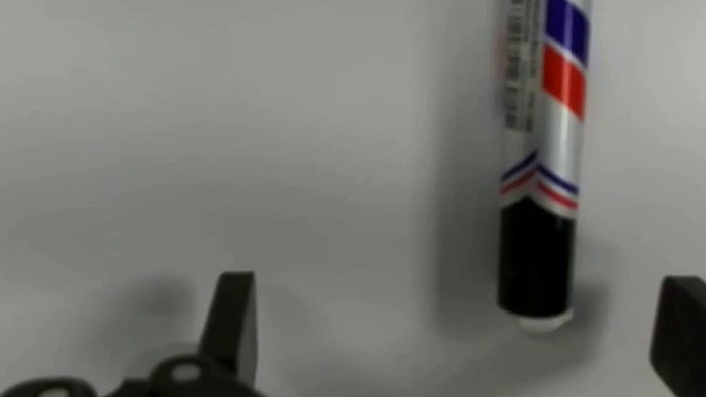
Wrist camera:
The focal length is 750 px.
The camera is separated from the marker at <545, 90> by 14 centimetres.
From the viewpoint of this photo, the surface at <273, 226> is 17 centimetres away.
The depth of the surface at <295, 38> is 15 centimetres.
The estimated depth of the surface at <174, 242> from the camera is 17 centimetres.
Looking through the camera, the surface at <44, 225> is about 17 centimetres away.
The distance from the camera to the surface at <464, 382> comes out to 18 centimetres.
